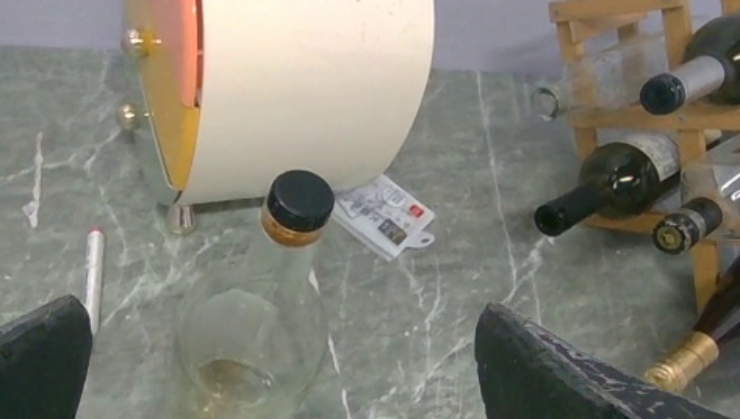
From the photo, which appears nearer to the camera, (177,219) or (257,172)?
(257,172)

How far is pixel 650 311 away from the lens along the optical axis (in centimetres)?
67.8

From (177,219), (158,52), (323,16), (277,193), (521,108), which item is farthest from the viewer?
(521,108)

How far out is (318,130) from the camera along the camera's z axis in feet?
1.542

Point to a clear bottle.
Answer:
(249,354)

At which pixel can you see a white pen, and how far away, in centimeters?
(94, 268), 50.8 centimeters

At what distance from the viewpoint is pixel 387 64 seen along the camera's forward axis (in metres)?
0.463

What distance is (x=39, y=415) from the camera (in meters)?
0.113

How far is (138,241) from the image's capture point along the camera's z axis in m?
0.544

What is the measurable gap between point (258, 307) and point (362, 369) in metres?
0.215

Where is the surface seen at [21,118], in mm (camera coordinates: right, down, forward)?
(-315, -83, 583)

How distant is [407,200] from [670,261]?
0.963 feet

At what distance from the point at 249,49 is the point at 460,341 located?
0.312 metres

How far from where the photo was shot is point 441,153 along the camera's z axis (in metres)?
0.727

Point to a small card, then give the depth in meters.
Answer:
[384, 213], 0.642 meters

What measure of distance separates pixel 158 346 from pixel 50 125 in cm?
24.1

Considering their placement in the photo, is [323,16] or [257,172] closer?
[323,16]

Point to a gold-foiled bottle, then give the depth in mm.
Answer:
(726, 322), 586 mm

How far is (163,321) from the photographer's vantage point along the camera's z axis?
19.97 inches

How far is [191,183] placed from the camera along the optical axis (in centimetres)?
46.6

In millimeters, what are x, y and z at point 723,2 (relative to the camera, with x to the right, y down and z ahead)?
(325, -191, 659)
